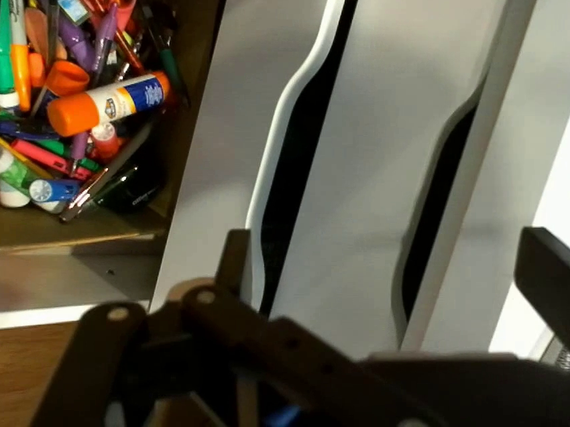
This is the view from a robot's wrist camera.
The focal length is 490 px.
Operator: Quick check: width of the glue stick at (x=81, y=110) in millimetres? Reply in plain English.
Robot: The physical width of the glue stick at (x=81, y=110) comes out to 25 mm.
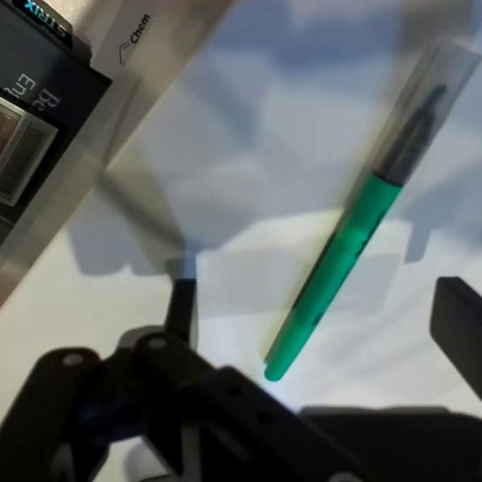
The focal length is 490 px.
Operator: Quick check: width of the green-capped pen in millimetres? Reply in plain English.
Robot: The physical width of the green-capped pen comes out to 11 mm.
